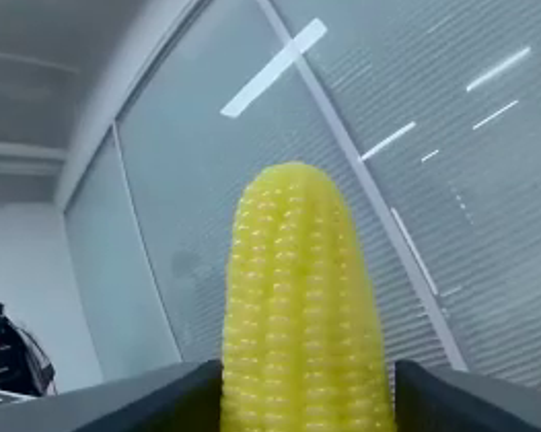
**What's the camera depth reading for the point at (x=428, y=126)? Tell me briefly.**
The range from the camera to the point at (x=428, y=126) is 68 cm.

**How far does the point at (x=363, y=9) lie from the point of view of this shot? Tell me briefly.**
Relative to the camera, the point at (x=363, y=9) sits at a depth of 77 cm.

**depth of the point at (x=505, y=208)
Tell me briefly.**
In camera coordinates, the point at (x=505, y=208) has a depth of 58 cm.

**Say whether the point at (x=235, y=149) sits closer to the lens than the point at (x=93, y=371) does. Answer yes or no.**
Yes

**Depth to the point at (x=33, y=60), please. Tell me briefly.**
The camera is separated from the point at (x=33, y=60) by 190 cm.

